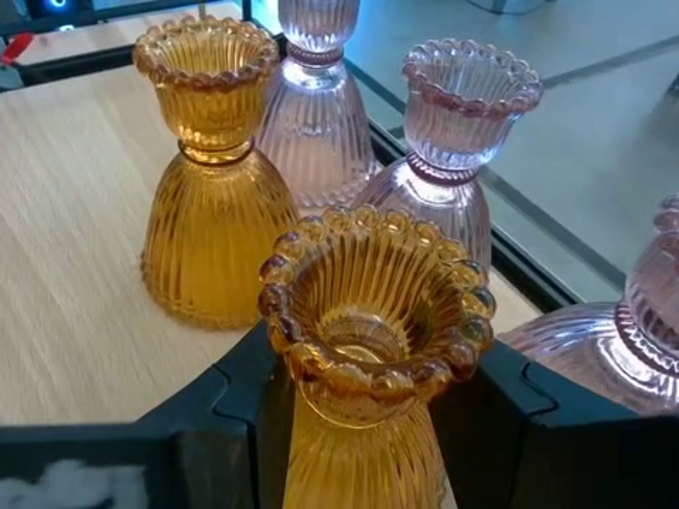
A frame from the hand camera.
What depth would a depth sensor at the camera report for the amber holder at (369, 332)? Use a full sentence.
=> The distance between the camera and the amber holder at (369, 332) comes out to 9.9 cm.
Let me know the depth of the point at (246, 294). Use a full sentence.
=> The z-distance from the camera to the point at (246, 294) is 16.3 cm.
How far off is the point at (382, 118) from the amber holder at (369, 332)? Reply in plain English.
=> Straight-line distance, the amber holder at (369, 332) to the point at (382, 118): 214.3 cm.
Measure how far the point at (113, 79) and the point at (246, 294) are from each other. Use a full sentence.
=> The Euclidean distance from the point at (113, 79) to the point at (246, 294) measures 18.6 cm.
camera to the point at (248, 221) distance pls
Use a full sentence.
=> The picture puts the point at (248, 221) at a depth of 15.2 cm.
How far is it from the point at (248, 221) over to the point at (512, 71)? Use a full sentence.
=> Taking depth into account, the point at (248, 221) and the point at (512, 71) are 9.1 cm apart.
